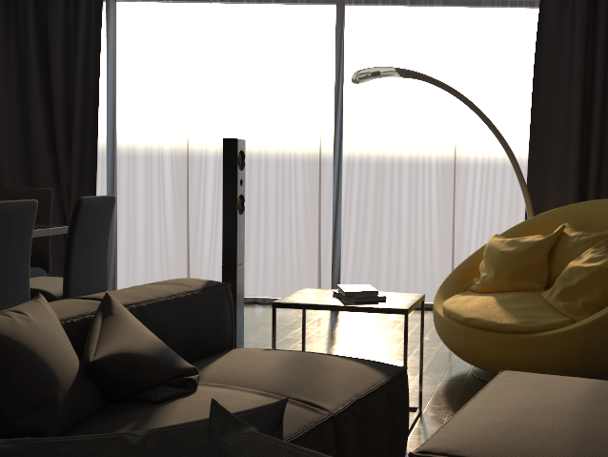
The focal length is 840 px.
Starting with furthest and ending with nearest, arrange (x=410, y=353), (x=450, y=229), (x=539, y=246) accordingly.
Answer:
(x=450, y=229), (x=410, y=353), (x=539, y=246)

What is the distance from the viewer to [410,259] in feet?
22.3

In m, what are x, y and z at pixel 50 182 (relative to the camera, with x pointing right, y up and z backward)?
(-2.02, 0.37, -7.20)

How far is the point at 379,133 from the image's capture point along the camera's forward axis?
678 centimetres

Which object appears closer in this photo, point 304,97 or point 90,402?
point 90,402

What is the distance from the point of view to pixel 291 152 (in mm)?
6948

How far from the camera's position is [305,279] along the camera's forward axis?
22.9 feet

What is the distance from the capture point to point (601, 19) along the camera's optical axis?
596 centimetres

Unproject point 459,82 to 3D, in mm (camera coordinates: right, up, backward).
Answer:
(1240, 1167, -6600)

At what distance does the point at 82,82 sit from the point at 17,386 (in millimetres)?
5117

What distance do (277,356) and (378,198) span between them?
3769mm

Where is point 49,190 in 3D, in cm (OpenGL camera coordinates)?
(-160, 24, -563)

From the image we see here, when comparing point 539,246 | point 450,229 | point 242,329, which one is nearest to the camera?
point 242,329

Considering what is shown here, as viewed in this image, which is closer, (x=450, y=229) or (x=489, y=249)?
(x=489, y=249)

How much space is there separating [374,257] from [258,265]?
97cm

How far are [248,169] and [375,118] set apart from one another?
113 centimetres

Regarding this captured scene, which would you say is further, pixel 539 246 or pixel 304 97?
pixel 304 97

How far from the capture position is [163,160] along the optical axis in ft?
23.3

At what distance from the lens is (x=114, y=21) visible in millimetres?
7171

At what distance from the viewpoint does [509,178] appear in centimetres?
658

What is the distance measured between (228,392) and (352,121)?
441 centimetres

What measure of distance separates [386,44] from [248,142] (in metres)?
1.38

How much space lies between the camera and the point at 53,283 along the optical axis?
474cm
